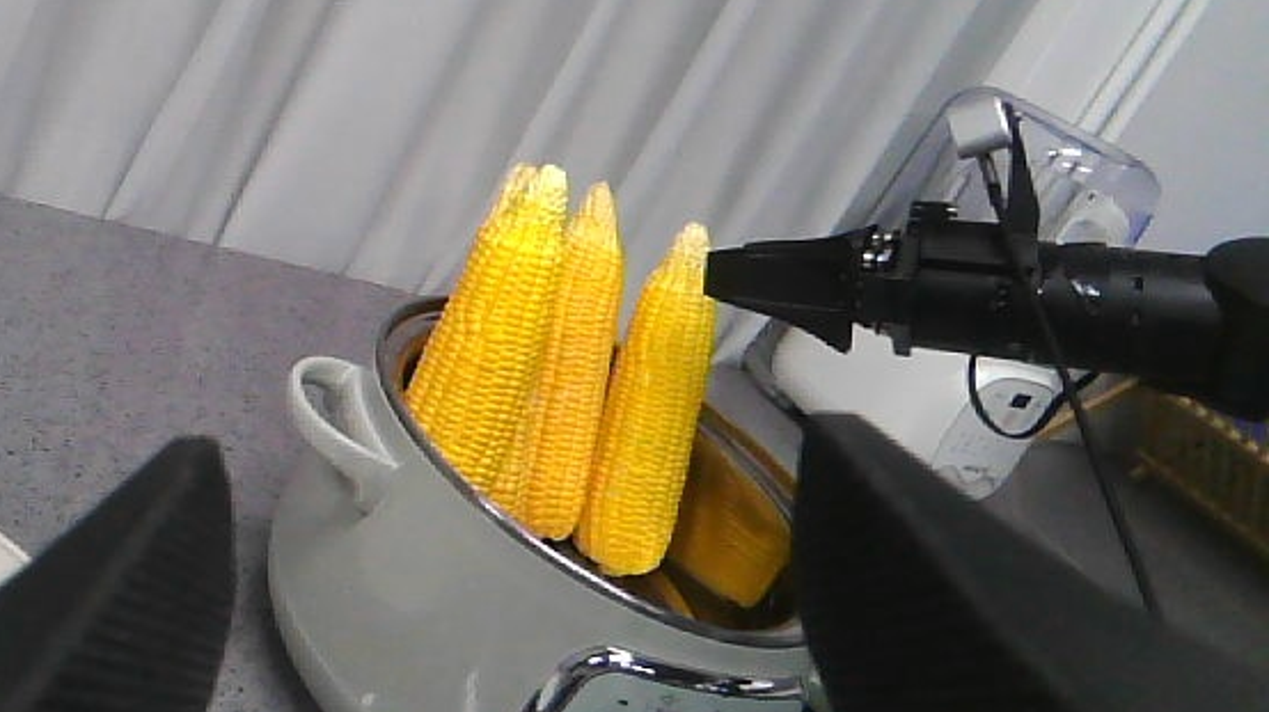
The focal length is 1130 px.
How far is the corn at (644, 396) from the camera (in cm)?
55.2
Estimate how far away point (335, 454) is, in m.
0.434
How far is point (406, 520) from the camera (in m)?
0.433
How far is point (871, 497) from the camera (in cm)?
9.8
